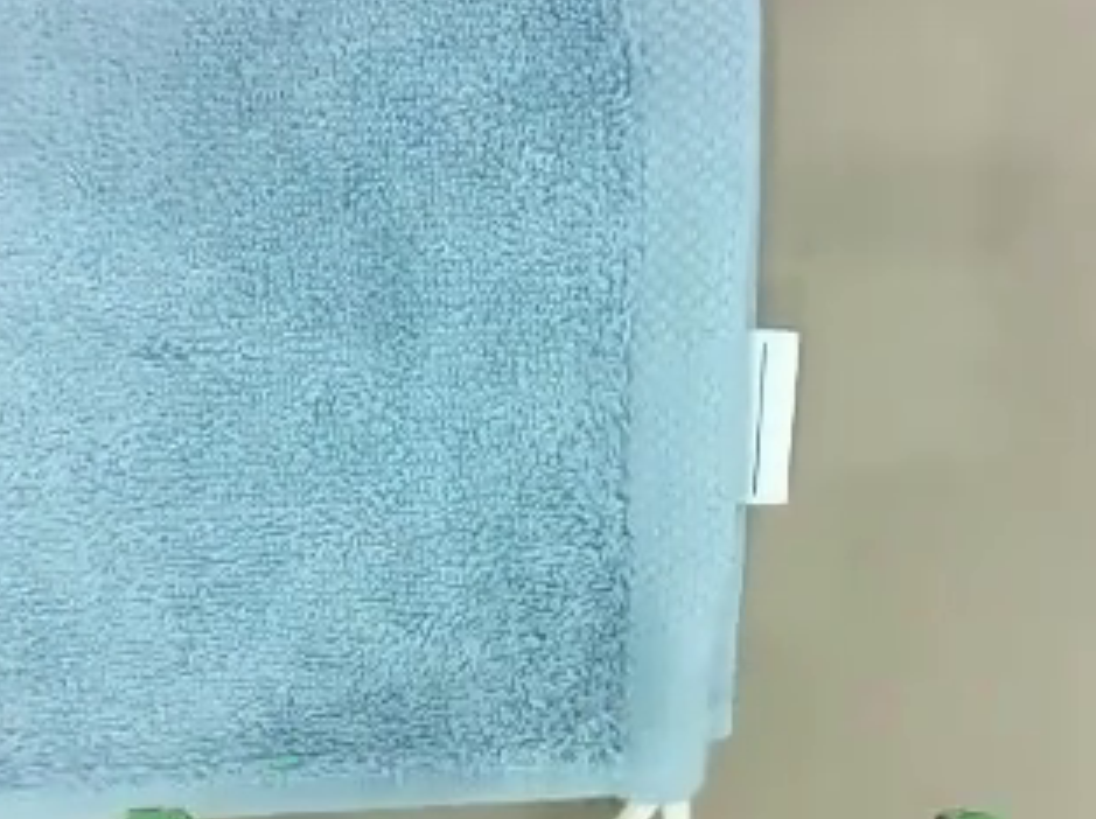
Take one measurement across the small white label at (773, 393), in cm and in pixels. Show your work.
Actual size ≈ 3.1 cm
Edge pixels: (769, 506), (776, 331)
Size in the image = √((776 - 769)² + (506 - 331)²) = 175 px
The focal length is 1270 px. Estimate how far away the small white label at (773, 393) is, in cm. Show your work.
Distance from the camera = focal length × actual size / size in the image = 1270 × 3.1 / 175 = 22.5 cm
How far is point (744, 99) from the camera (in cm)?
19.5
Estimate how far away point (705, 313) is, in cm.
20.5
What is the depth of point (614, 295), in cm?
20.2
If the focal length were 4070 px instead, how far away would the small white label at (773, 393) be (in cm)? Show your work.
Distance from the camera = focal length × actual size / size in the image = 4070 × 3.1 / 175 = 72.1 cm
